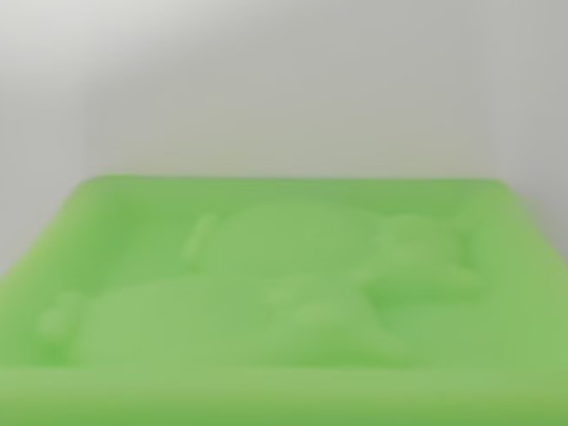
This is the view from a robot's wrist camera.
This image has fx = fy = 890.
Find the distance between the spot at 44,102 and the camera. That's 4.4 in.
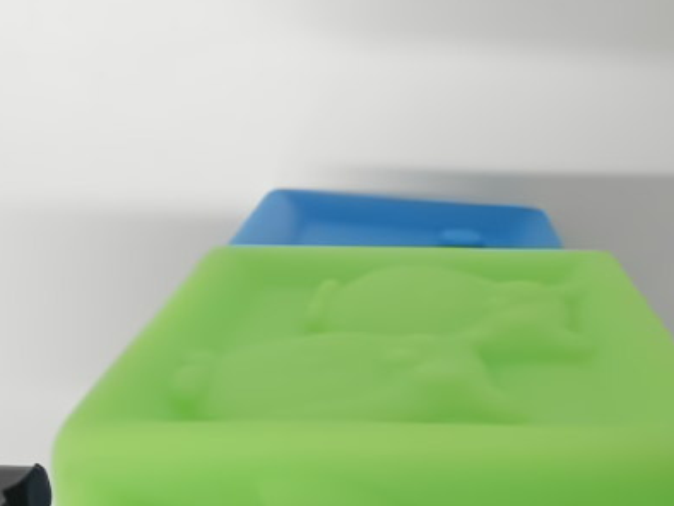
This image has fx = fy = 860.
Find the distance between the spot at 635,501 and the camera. That's 2.7 in.
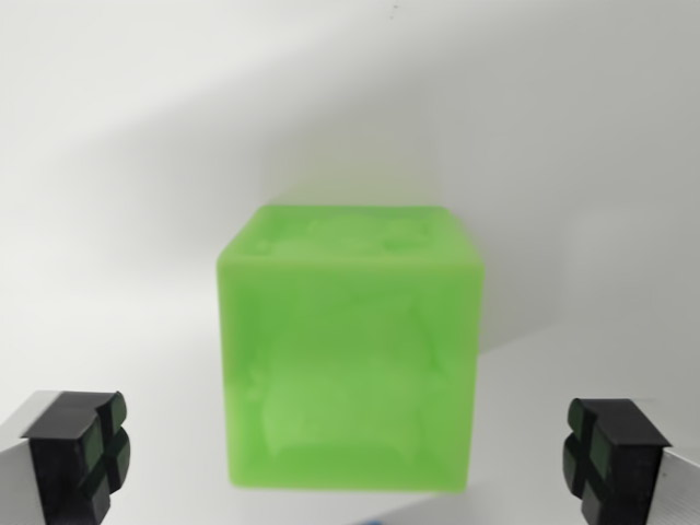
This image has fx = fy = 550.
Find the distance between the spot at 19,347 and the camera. That's 6.9 in.
